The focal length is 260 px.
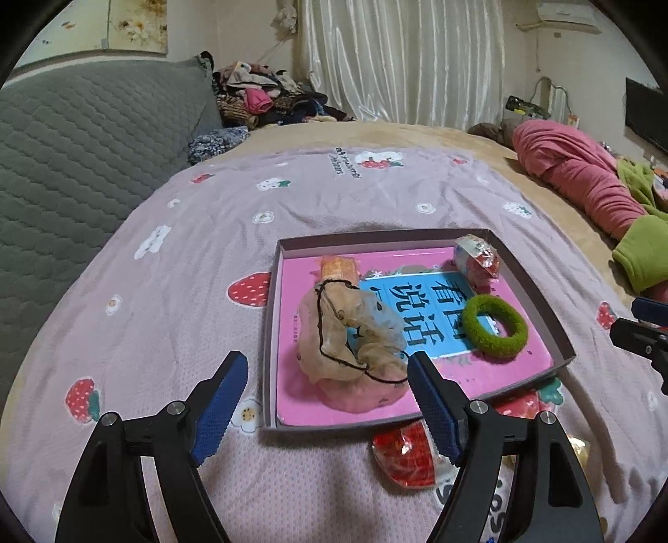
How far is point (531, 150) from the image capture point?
0.58 meters

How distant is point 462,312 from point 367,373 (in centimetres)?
12.8

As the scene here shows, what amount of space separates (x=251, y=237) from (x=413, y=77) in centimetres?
253.2

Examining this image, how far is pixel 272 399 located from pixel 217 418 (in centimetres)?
11.6

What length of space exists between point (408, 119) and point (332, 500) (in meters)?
2.72

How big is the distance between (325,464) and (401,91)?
104.89 inches

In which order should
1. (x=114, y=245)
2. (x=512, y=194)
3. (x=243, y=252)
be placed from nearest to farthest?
(x=243, y=252)
(x=114, y=245)
(x=512, y=194)

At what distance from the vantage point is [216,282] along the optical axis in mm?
306

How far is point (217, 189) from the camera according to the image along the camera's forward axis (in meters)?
0.52

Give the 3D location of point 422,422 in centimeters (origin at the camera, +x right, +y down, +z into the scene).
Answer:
(6.4, 9.4, 15.2)

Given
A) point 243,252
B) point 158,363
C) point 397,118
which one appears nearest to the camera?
point 158,363

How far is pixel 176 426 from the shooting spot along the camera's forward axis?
6.2cm

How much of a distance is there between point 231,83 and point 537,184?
180.4 centimetres

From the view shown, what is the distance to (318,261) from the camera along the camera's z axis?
326mm

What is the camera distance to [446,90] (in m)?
1.85

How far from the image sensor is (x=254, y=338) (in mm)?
249

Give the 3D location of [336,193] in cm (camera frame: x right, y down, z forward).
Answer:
(1.1, -17.1, 45.6)

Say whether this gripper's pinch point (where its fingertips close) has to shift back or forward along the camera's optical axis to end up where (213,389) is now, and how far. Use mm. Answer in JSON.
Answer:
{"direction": "back", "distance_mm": 48}

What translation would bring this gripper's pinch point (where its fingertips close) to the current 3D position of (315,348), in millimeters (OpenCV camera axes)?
(-11, 9, 47)

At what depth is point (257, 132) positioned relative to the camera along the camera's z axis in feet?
4.00

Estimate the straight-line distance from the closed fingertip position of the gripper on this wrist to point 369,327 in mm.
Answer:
81

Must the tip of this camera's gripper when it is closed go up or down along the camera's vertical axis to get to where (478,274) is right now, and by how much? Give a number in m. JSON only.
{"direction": "up", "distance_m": 0.048}

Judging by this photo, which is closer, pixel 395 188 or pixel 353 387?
pixel 353 387

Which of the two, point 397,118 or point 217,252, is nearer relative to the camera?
point 217,252

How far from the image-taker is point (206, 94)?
1.01 m

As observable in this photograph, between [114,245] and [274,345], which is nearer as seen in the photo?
[274,345]

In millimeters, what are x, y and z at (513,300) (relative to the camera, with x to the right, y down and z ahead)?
(227, 18, 261)
